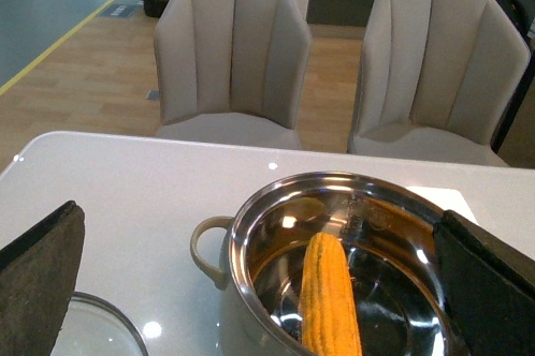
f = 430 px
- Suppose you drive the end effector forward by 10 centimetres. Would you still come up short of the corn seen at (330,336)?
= Yes
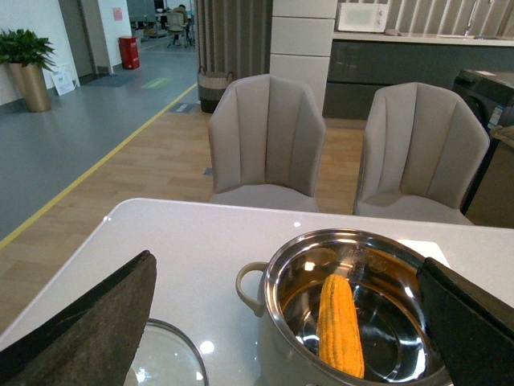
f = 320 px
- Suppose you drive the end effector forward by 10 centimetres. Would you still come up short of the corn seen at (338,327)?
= Yes
